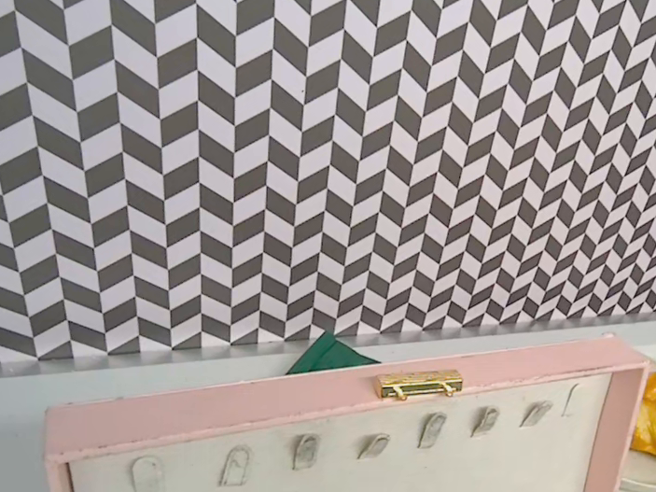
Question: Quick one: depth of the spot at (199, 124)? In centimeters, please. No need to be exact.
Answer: 51 cm

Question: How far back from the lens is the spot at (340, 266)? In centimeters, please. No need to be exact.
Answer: 60 cm

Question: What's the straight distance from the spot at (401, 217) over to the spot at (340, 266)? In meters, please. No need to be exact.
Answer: 0.07 m

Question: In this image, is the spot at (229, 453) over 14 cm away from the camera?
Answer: yes

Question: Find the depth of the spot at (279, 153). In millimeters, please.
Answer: 534 mm

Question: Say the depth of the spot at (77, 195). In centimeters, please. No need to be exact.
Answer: 52 cm

